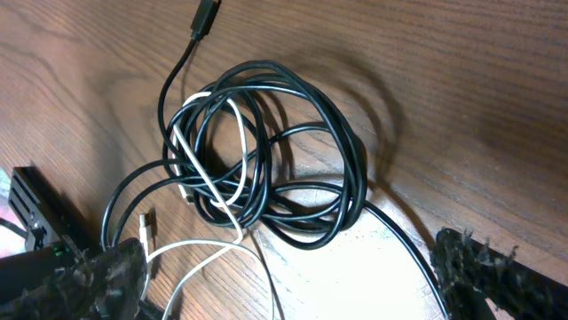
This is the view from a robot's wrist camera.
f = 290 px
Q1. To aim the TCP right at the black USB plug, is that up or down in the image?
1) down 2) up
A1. 2

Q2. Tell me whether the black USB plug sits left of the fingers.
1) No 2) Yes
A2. 2

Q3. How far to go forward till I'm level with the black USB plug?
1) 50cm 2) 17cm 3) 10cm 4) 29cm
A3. 2

